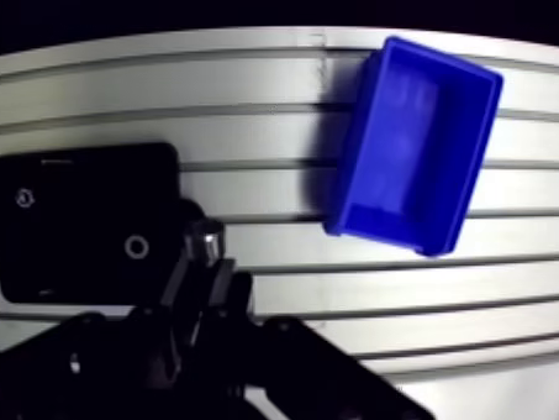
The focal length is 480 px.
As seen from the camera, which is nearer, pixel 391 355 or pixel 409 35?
pixel 409 35

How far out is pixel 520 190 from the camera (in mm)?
436

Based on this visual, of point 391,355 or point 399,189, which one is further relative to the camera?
point 391,355

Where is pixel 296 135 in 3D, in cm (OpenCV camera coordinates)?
(1.5, -6.6, 41.8)

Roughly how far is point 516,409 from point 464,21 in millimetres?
1075

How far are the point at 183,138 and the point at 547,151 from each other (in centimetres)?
35.9

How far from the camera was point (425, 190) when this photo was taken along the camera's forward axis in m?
0.43

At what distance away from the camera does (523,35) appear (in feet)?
3.94

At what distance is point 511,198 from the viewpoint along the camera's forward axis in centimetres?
43.7

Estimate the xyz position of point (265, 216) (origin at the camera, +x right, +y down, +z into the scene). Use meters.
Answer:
(-0.013, 0.006, 0.441)

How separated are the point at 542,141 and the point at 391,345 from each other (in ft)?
0.86

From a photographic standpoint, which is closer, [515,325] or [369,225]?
[369,225]

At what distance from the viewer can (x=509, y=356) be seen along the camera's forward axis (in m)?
0.48

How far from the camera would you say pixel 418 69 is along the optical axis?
0.40 metres

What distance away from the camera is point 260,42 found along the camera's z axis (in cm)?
39.9

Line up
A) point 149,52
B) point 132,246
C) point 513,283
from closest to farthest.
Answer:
point 149,52 → point 132,246 → point 513,283

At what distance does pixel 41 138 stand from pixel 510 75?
17.93 inches

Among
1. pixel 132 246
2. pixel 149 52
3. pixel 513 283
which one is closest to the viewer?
pixel 149 52

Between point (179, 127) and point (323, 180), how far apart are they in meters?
0.14

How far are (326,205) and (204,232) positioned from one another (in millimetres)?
278

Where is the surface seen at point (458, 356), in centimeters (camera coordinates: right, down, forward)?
(19.7, 16.0, 47.8)

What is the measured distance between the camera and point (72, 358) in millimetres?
116

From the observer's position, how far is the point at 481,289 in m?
0.46
